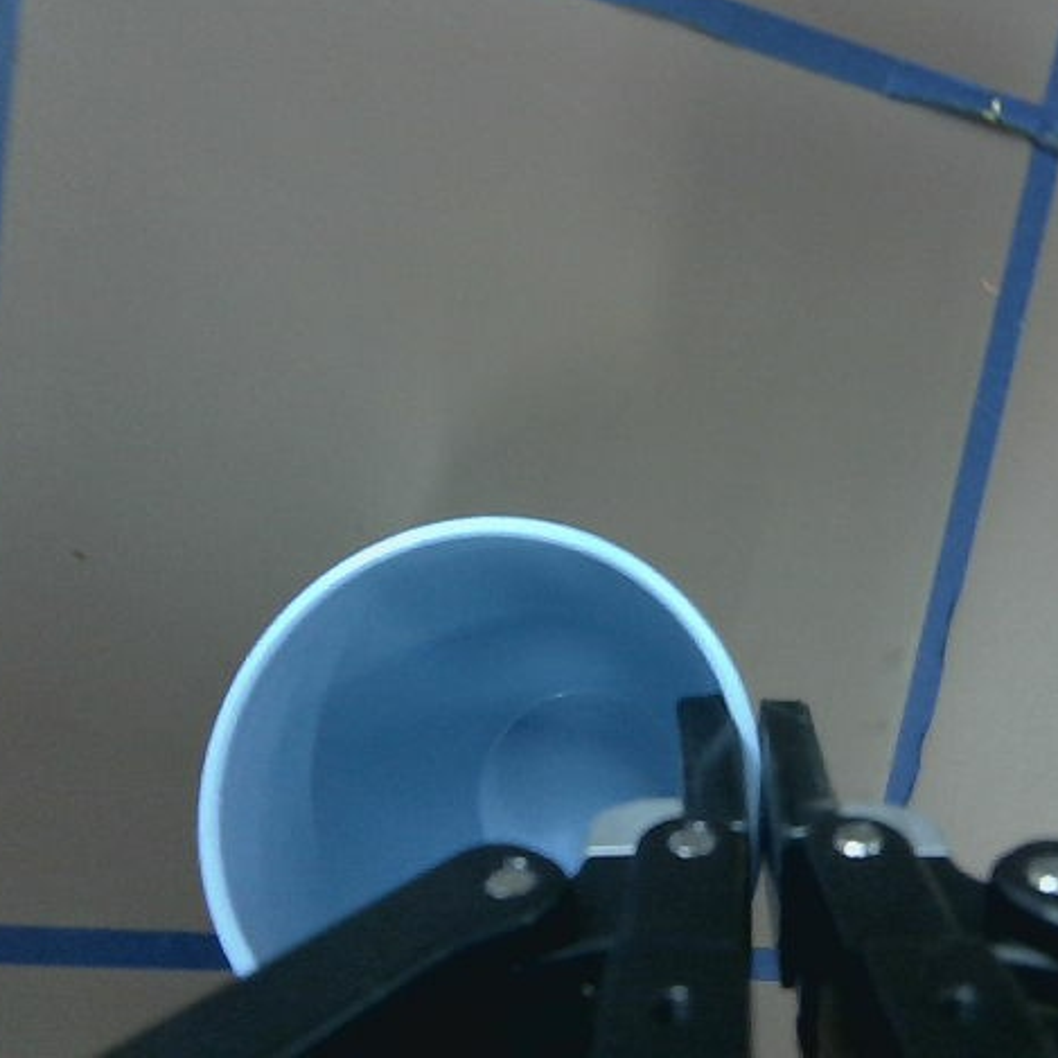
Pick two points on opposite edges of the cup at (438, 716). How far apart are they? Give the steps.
Real size ≈ 8.4 cm
Endpoints: (200, 792), (714, 630)
Apparent size = sqrt((714 - 200)^2 + (792 - 630)^2) = 539 px
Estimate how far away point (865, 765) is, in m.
0.291
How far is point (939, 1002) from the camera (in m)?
0.081
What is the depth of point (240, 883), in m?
0.164
